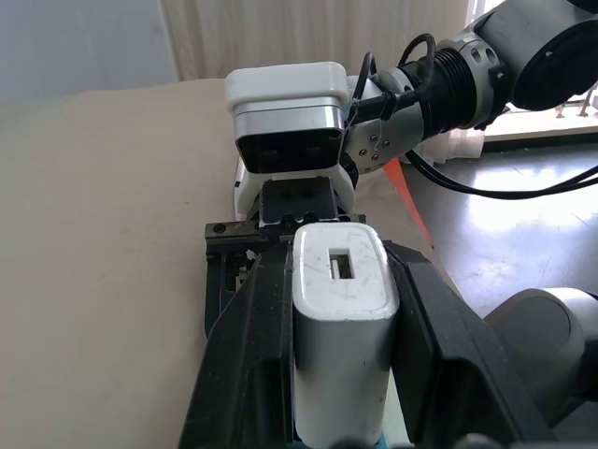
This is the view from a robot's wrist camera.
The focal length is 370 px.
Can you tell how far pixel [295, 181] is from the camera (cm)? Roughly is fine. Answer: 19
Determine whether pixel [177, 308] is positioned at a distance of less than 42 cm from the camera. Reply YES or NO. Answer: YES
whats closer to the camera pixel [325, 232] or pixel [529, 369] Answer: pixel [325, 232]
